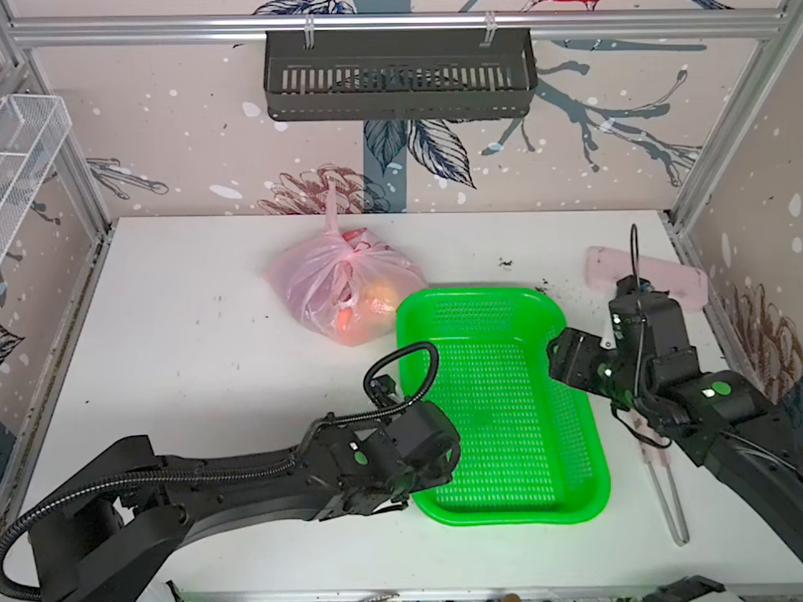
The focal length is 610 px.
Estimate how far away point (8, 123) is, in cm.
93.4
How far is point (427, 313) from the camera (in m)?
0.990
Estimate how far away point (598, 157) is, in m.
1.197
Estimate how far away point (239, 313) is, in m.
1.100
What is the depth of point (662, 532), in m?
0.849
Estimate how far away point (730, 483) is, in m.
0.530
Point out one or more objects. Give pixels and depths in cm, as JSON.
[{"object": "black hanging wire basket", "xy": [309, 75], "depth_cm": 97.4}]
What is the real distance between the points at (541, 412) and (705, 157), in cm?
61.4
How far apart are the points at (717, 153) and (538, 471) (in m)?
0.703
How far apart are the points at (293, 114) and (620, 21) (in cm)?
52.9
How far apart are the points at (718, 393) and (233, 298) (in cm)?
79.9
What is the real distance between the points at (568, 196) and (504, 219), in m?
0.153
